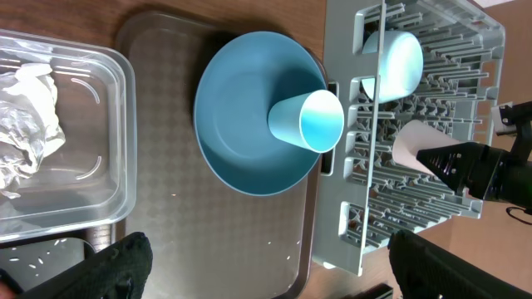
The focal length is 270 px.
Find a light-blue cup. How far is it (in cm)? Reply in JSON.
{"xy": [291, 116], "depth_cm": 33.0}
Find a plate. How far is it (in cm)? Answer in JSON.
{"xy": [263, 71], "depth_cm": 37.4}
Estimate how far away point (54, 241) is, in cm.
26.6
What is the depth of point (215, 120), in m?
0.346
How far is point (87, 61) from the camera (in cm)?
20.8
